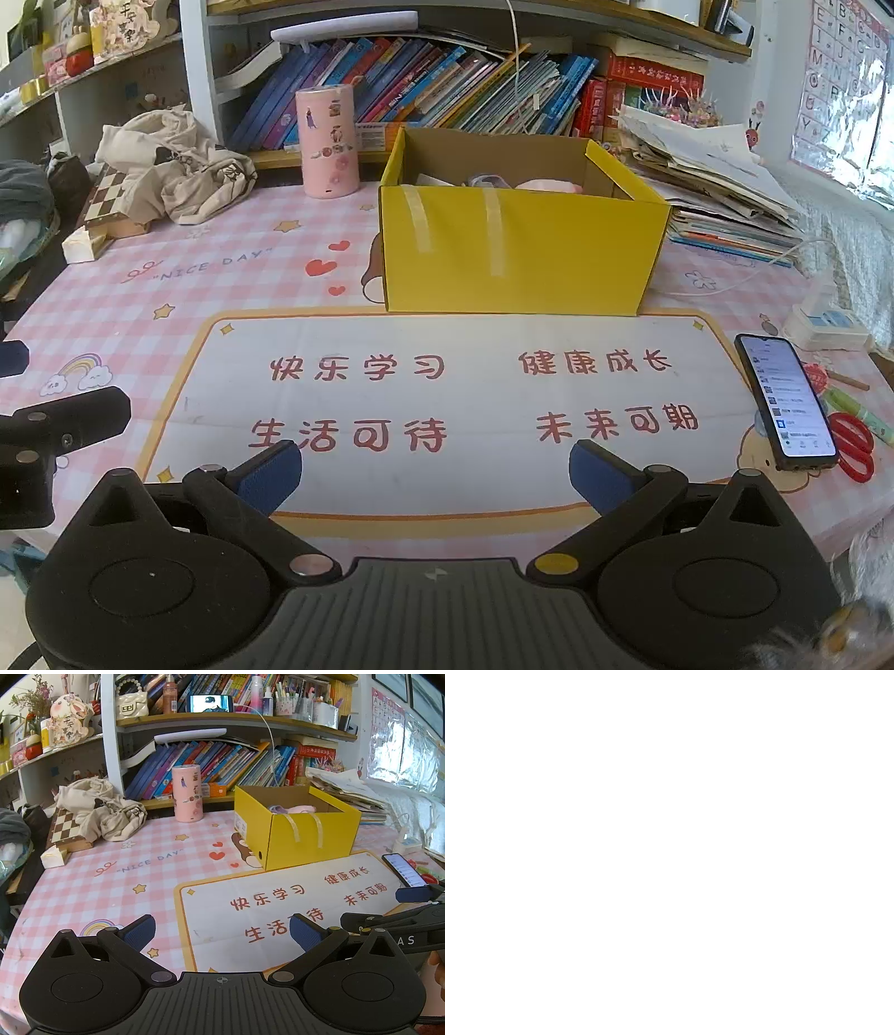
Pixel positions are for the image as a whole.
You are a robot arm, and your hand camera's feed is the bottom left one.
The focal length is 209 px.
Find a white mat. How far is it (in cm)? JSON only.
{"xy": [278, 896], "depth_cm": 34.9}
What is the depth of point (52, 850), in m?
0.403
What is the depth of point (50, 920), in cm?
28.0
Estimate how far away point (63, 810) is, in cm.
48.2
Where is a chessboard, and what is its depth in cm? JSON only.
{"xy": [65, 829], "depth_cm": 45.3}
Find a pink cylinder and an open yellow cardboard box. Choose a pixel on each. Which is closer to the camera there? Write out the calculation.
Pink cylinder: at (187, 793), depth ≈ 55.0 cm
Open yellow cardboard box: at (306, 838), depth ≈ 38.0 cm
Comparison: 38.0 < 55.0
Answer: open yellow cardboard box
